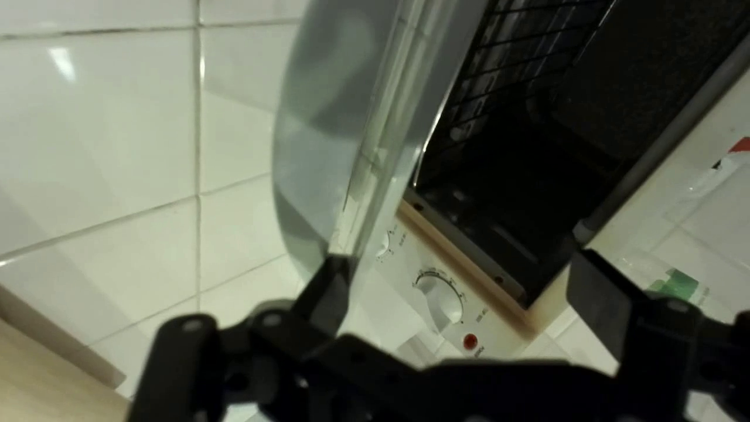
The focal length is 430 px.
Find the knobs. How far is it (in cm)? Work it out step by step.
Pixel: (442, 302)
Opposite edges: (428, 271), (454, 324)
Apparent span = sqrt((454 - 428)**2 + (324 - 271)**2) = 59 px
Real span ~ 4.0 cm
Depth = focal length * real span / apparent span = 430 * 4.0 / 59 = 29.2 cm
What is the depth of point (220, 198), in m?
0.294
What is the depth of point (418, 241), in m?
0.301
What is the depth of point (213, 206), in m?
0.295
